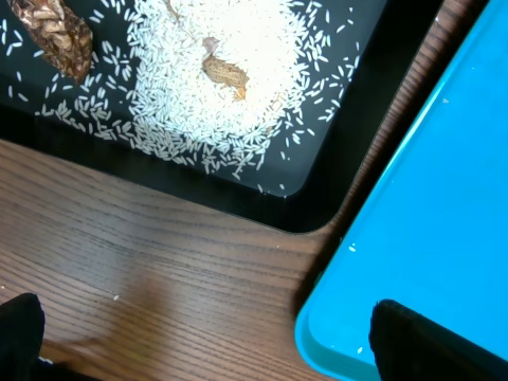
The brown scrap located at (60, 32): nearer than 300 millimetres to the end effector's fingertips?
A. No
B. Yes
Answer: B
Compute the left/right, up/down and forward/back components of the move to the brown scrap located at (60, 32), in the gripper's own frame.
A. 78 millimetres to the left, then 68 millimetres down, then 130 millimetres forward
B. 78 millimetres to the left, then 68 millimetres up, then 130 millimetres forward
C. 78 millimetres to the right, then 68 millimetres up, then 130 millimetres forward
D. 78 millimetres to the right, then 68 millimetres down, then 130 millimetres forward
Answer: B
